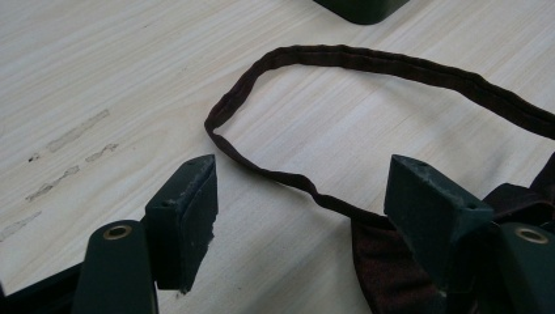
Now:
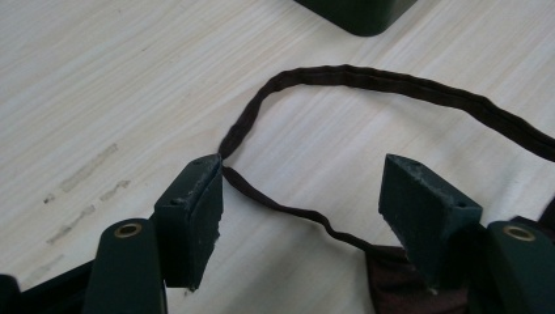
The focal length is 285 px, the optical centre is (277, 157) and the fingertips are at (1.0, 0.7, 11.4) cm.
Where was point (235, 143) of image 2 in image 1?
[226, 113]
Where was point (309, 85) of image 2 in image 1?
[305, 65]
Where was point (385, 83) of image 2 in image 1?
[380, 63]
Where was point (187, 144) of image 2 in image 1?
[179, 113]
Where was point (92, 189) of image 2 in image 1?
[79, 150]
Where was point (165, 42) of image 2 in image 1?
[167, 20]
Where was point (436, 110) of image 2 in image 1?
[430, 93]
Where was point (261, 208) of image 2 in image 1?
[248, 175]
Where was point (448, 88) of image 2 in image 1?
[440, 66]
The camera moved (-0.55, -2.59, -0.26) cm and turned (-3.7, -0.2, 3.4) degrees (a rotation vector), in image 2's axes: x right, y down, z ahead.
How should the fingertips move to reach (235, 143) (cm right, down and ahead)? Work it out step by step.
Same point in image 1: (226, 113)
Lens distortion: small
With the camera's turn undone = (226, 113) rotated by (3.7, 0.2, -3.4) degrees = (223, 97)
Disparity in y = 97 - 143 = -46 px
Pixels from centre = 97 - 157 = -60 px
Depth = (focal length · move down - pixels from centre · move ahead) / disparity = (285 · (-2.59) - (-60) · (-0.26)) / (-46) = (-738.15 - 15.6) / (-46) = -753.75 / (-46) = 16.4 cm
Right of the camera = (x - centre x) · depth / focal length = (235 - 277) · 16.4 / 285 = -2.4 cm
Down from the camera = (y - centre y) · depth / focal length = (143 - 157) · 16.4 / 285 = -0.8 cm
From the fingertips = (right, down, depth) - fingertips = (-2.4, -0.8, 16.4) - (1.0, 0.7, 11.4) = (-3.4, -1.5, 5.0) cm
Would closing now pinch that exact spot? no
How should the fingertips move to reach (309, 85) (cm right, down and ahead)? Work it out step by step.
Same point in image 1: (305, 65)
Lens distortion: small
With the camera's turn undone = (305, 65) rotated by (3.7, 0.2, -3.4) degrees = (300, 43)
Disparity in y = 43 - 85 = -42 px
Pixels from centre = 43 - 157 = -114 px
Depth = (focal length · move down - pixels from centre · move ahead) / disparity = (285 · (-2.59) - (-114) · (-0.26)) / (-42) = (-738.15 - 29.64) / (-42) = -767.79 / (-42) = 18.3 cm
Right of the camera = (x - centre x) · depth / focal length = (309 - 277) · 18.3 / 285 = 2.1 cm
Down from the camera = (y - centre y) · depth / focal length = (85 - 157) · 18.3 / 285 = -4.6 cm
From the fingertips = (right, down, depth) - fingertips = (2.1, -4.6, 18.3) - (1.0, 0.7, 11.4) = (1.1, -5.3, 6.9) cm
Would closing now pinch that exact spot? no
